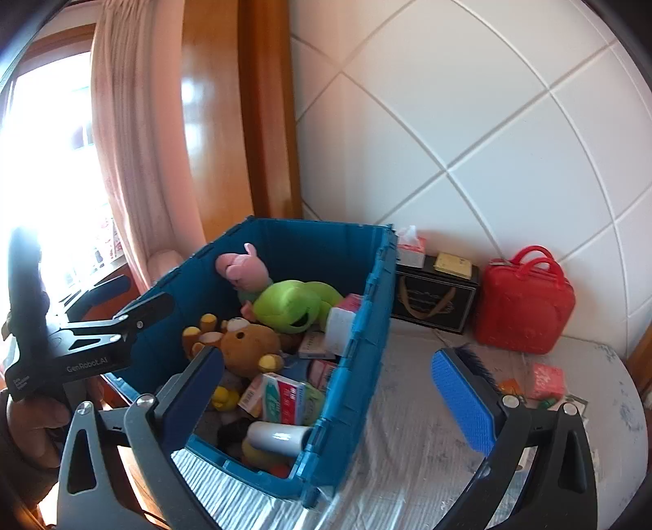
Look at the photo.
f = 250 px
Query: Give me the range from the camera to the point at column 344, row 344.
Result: 17.5 inches
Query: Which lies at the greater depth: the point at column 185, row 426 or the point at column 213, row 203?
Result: the point at column 213, row 203
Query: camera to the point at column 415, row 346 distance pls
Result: 25.5 inches
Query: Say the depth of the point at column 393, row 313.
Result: 28.7 inches
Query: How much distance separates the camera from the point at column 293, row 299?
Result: 17.5 inches
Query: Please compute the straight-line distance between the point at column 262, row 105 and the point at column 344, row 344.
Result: 26.5 inches
